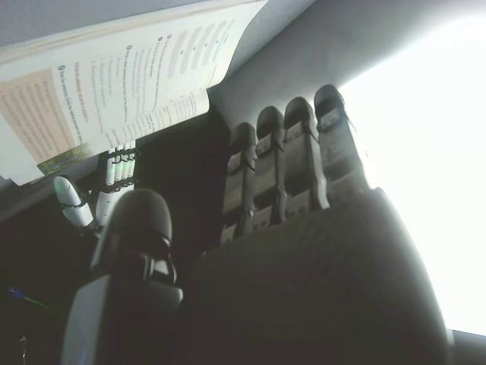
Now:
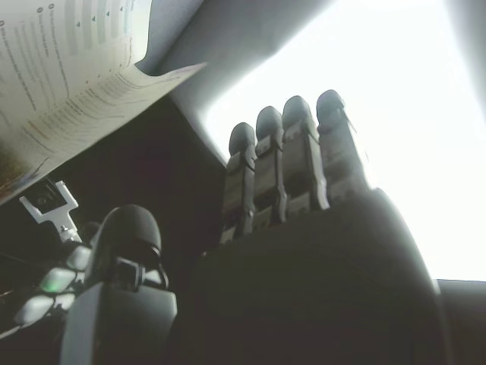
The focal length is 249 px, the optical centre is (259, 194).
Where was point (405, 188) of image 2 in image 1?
[455, 235]
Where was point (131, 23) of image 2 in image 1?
[220, 53]
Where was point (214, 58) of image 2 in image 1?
[275, 87]
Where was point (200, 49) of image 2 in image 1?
[262, 78]
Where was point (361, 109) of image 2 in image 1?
[417, 151]
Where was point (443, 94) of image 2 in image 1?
out of view
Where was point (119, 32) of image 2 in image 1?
[209, 60]
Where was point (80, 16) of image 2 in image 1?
[185, 45]
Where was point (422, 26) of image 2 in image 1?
out of view
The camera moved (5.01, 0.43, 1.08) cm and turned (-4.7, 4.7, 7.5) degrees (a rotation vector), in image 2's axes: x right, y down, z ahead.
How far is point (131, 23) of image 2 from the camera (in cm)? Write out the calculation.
In image 1: (220, 53)
Lens distortion: small
Without the rotation = (220, 53) rotated by (4.7, -4.7, -7.5) degrees = (175, 30)
Parallax in x = 175 - 131 = 44 px
Pixels from centre = 175 - 259 = -84 px
Depth = (focal length * move right - pixels from centre * move ahead) / parallax = (249 * 5.01 - (-84) * 1.08) / 44 = (1247.49 - (-90.72)) / 44 = 1338.21 / 44 = 30.4 cm
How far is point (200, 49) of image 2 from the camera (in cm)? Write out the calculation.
In image 1: (262, 78)
Lens distortion: small
Without the rotation = (262, 78) rotated by (4.7, -4.7, -7.5) degrees = (224, 53)
Parallax in x = 224 - 200 = 24 px
Pixels from centre = 224 - 259 = -35 px
Depth = (focal length * move right - pixels from centre * move ahead) / parallax = (249 * 5.01 - (-35) * 1.08) / 24 = (1247.49 - (-37.8)) / 24 = 1285.29 / 24 = 53.6 cm
